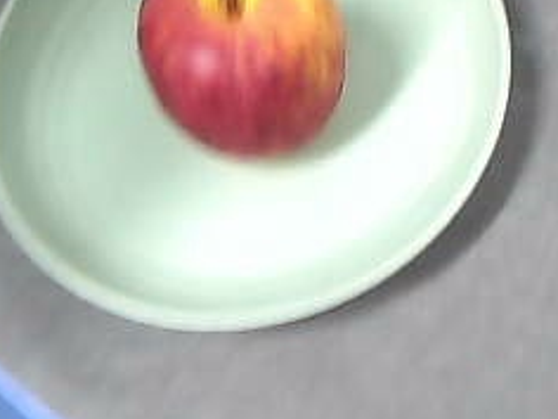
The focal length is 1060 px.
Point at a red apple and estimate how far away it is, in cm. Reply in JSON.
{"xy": [242, 24], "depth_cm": 34.3}
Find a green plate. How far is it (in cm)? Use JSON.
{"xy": [161, 230], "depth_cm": 40.1}
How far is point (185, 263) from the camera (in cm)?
39.4
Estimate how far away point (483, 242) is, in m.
0.382
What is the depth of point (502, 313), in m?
0.373
